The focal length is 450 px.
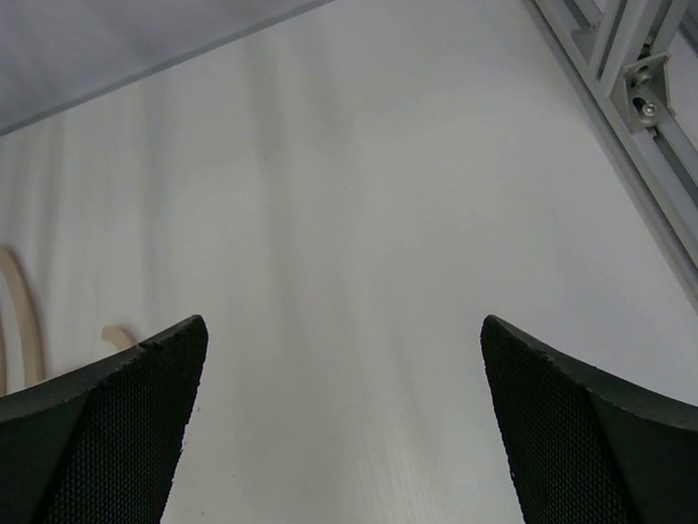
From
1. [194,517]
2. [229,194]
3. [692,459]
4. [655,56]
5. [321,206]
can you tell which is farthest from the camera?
[229,194]

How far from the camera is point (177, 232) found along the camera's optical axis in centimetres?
50.7

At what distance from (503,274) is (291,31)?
411 mm

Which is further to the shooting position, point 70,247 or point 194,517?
point 70,247

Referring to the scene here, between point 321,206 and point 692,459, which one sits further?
point 321,206

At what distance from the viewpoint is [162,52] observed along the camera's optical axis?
61.7 centimetres

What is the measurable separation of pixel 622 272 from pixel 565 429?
336 millimetres

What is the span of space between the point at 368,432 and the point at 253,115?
38.1 cm

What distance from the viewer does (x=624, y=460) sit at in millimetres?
72

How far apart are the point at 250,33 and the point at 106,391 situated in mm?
610

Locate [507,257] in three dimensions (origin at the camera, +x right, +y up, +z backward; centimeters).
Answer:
(14.1, 0.4, -40.0)

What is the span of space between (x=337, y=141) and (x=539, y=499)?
0.435 metres

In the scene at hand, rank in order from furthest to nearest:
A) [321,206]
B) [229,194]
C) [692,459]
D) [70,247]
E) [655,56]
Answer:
[70,247]
[229,194]
[321,206]
[655,56]
[692,459]

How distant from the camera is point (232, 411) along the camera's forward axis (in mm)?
416

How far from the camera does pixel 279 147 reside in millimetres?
511

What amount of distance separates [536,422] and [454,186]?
1.166 ft

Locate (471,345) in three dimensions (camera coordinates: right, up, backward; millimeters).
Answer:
(104, -71, -381)

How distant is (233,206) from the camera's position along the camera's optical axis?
0.498 meters

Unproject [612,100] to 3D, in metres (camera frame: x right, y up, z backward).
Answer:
(0.227, 0.139, -0.381)

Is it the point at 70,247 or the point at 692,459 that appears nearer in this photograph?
the point at 692,459

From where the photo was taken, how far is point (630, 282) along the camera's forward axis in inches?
14.40

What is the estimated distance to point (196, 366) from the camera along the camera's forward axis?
139 mm

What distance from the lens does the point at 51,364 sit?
48.7cm
